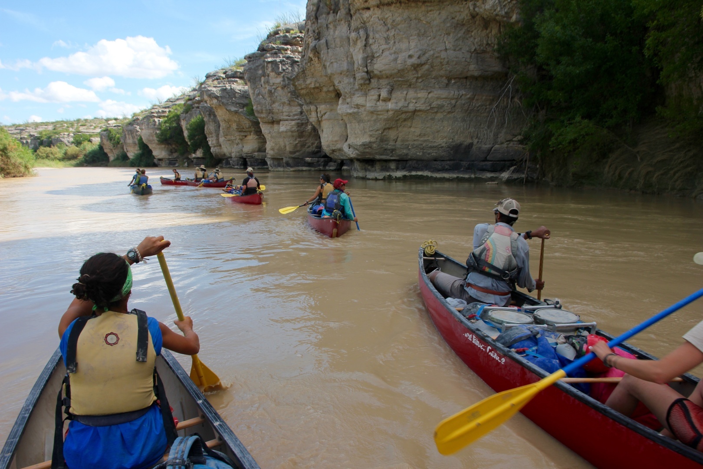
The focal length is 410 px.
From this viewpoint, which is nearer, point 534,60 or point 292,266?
point 292,266

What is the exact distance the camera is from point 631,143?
13305 mm

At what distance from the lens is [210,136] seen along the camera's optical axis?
123 feet

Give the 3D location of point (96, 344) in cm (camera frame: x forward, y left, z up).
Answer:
(173, 108, -47)

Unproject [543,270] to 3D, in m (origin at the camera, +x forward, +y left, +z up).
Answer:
(6.12, -2.88, -0.54)

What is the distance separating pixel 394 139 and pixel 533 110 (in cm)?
584

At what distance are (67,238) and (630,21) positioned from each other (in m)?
16.0

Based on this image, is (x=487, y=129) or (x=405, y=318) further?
(x=487, y=129)

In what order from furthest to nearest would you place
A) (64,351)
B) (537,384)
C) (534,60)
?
(534,60)
(537,384)
(64,351)

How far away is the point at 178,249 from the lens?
7770 millimetres

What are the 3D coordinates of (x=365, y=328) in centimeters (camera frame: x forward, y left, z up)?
(440, -15, -101)

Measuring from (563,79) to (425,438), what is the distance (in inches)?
545

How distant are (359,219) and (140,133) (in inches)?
1888

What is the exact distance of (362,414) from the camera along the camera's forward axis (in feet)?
10.0

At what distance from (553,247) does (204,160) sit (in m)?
40.2

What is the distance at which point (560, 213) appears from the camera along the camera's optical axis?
404 inches

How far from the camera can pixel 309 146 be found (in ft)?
92.1

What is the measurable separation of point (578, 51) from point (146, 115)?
46.6 metres

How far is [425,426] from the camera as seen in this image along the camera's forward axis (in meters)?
2.93

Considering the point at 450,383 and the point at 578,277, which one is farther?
the point at 578,277

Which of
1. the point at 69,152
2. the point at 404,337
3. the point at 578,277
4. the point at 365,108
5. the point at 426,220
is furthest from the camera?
the point at 69,152

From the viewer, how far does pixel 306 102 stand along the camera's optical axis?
22.9 m

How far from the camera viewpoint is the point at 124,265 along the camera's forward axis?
1861mm
